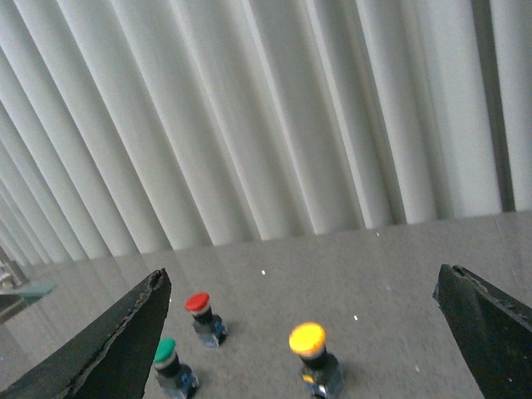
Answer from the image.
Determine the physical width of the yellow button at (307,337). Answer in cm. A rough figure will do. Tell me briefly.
roughly 4 cm

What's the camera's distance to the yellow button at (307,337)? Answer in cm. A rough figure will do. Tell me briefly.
Maybe 33 cm.

